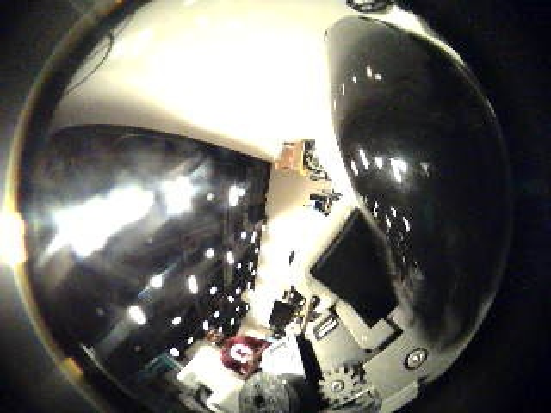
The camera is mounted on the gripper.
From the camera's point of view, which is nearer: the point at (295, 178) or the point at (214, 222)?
the point at (214, 222)

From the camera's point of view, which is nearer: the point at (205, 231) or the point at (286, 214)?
the point at (205, 231)

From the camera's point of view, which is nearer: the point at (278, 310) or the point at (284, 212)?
the point at (278, 310)

